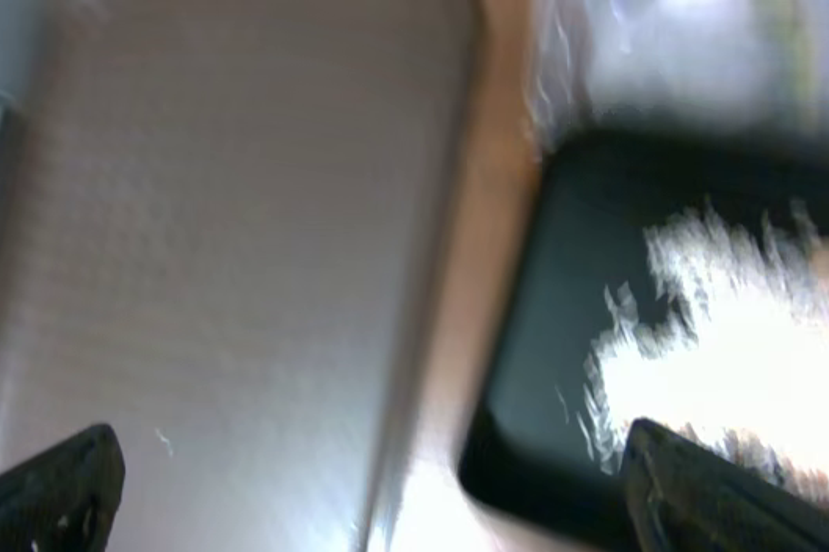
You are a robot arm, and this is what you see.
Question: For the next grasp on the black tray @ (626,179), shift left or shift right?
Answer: Right.

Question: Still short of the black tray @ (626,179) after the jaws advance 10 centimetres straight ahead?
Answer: Yep.

